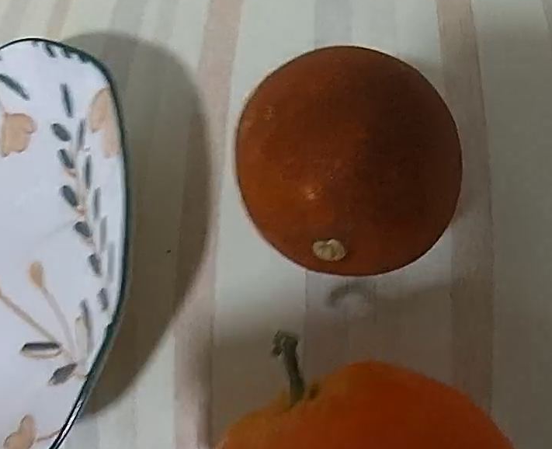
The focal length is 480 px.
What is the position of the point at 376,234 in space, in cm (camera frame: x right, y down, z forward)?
(2.0, 0.2, 9.7)

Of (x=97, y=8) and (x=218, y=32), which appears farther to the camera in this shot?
(x=97, y=8)

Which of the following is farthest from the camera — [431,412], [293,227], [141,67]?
[141,67]

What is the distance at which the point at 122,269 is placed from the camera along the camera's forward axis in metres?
0.120

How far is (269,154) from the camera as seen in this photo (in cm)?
10.0

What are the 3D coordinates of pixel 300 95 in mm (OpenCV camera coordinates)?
(5, -27, 99)

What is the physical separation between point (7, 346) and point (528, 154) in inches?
7.30

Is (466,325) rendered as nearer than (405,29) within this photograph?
Yes

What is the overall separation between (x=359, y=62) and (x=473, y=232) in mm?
62

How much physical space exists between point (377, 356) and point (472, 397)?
3.0 cm

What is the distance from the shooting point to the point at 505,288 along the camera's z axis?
0.409ft

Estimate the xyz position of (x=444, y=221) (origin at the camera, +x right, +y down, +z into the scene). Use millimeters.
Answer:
(37, -2, 104)

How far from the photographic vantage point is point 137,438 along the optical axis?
13.9cm

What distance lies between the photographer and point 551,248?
0.124 meters

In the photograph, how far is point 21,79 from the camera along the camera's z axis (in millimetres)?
163

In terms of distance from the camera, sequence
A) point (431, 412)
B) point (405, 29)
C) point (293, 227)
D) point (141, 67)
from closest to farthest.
point (431, 412)
point (293, 227)
point (405, 29)
point (141, 67)

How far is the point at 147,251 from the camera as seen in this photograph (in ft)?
0.502

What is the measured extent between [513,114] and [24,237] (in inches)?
6.67

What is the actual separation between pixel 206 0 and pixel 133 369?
139 millimetres

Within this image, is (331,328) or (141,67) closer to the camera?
(331,328)

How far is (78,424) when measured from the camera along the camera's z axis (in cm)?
14.5

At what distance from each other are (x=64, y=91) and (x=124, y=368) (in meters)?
0.098

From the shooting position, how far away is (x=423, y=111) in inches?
3.82
